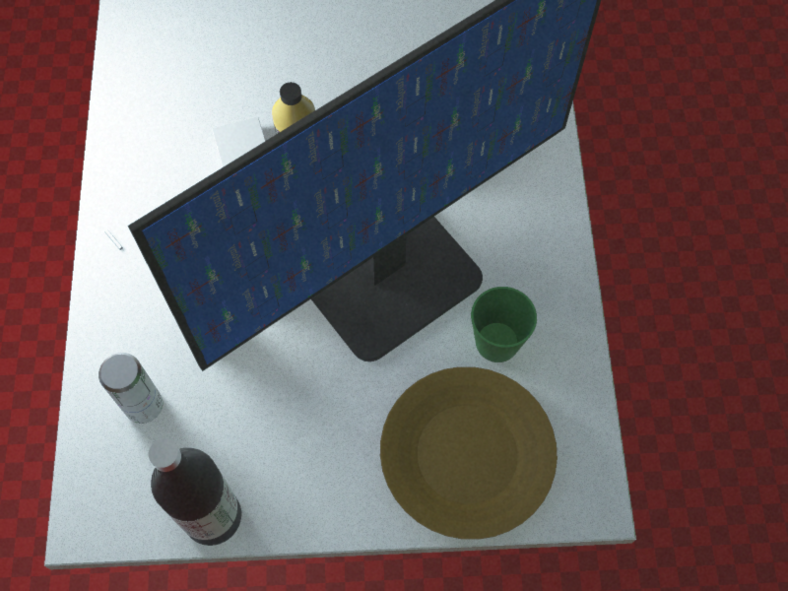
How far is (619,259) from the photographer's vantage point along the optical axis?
2.446 meters

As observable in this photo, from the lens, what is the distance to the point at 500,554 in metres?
2.151

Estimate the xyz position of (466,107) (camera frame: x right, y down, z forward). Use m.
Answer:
(0.083, -0.214, 1.134)

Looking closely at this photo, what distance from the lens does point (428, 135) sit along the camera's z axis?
1127mm

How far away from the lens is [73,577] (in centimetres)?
212.9

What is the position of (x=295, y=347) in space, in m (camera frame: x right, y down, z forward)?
(-0.137, 0.072, 1.378)

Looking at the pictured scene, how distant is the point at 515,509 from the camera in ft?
4.165

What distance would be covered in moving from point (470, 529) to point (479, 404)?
0.562ft

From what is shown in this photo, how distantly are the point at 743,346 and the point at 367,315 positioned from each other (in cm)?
129.8

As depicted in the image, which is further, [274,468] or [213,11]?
[213,11]

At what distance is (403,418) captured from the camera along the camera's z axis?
4.330ft

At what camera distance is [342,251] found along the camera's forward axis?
1.220 meters

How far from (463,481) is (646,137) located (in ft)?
5.120

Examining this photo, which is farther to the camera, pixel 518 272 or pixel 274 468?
pixel 518 272

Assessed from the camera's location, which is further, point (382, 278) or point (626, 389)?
point (626, 389)

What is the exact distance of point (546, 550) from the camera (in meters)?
2.154

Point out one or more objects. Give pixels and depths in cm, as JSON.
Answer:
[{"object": "can", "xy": [130, 387], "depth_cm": 121.5}, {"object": "plate", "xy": [468, 453], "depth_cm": 131.1}]

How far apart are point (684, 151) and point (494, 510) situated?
1.583m
